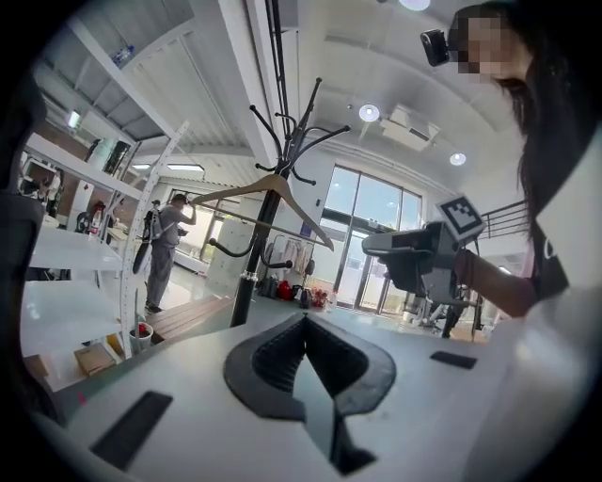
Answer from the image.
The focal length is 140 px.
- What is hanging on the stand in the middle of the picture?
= It is a light brown clothes hanger.
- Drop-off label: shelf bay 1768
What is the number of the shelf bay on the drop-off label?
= Bay 1768
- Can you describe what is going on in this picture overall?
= This is a fisheye view of a bright indoor space with white shelves on the left, a dark coat stand in the middle and large windows behind it. One person stands in the background on the left, while another on the right holds a dark gripper-like device with a black-and-white square marker on it. A pair of dark gripper jaws is in the foreground.
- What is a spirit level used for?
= It is used to check whether a surface is perfectly horizontal or vertical.
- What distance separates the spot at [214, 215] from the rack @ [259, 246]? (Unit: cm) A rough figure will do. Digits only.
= 475
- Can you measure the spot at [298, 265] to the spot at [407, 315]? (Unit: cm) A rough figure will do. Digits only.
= 387
